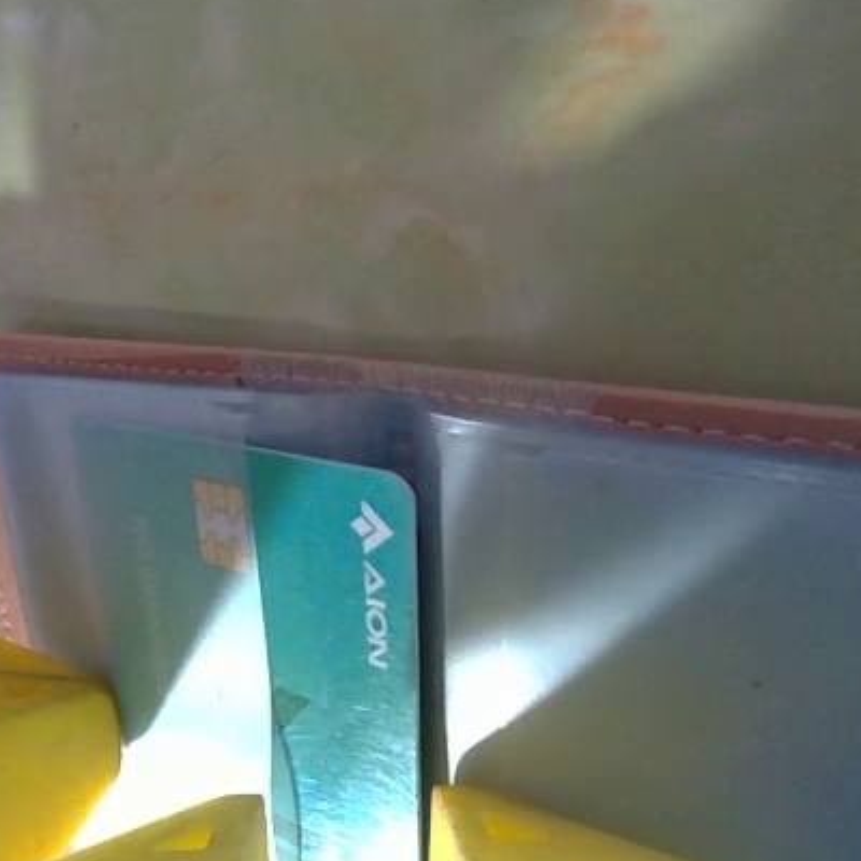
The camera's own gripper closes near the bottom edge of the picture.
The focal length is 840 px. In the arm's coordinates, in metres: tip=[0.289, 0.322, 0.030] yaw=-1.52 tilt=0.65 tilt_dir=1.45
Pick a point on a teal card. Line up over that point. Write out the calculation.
Teal card: pixel (339, 696)
Going straight down, the gripper lands at: (383, 798)
Gap right in the picture ≈ -0.005 m
Gap up in the picture ≈ 0.012 m
Picture right, in the arm's axes = (cos(yaw), sin(yaw)) = (cos(-1.52), sin(-1.52)) = (0.051, -0.999)
Picture up, in the arm's axes = (-sin(yaw), cos(yaw)) = (0.999, 0.051)
Move = gap right × picture right + gap up × picture up = -0.005 × (0.051, -0.999) + 0.012 × (0.999, 0.051) = (0.012, 0.006) m
Goal = tip + move = (0.289, 0.322) + (0.012, 0.006) = (0.301, 0.328) m
Length of the move = √(0.012² + 0.006²) = 0.013 m
Already lined up (within 0.02 m)? 0.013 < 0.02, so yes
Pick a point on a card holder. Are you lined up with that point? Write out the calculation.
Card holder: pixel (715, 631)
Going straight down, the gripper lands at: (383, 798)
Gap right in the picture ≈ 0.032 m
Gap up in the picture ≈ 0.028 m
Picture right, in the arm's axes = (cos(yaw), sin(yaw)) = (cos(-1.52), sin(-1.52)) = (0.051, -0.999)
Picture up, in the arm's axes = (-sin(yaw), cos(yaw)) = (0.999, 0.051)
Move = gap right × picture right + gap up × picture up = 0.032 × (0.051, -0.999) + 0.028 × (0.999, 0.051) = (0.030, -0.031) m
Goal = tip + move = (0.289, 0.322) + (0.030, -0.031) = (0.319, 0.291) m
Length of the move = √(0.030² + (-0.031)²) = 0.043 m
Lined up (within 0.02 m)? 0.043 ≥ 0.02, so no
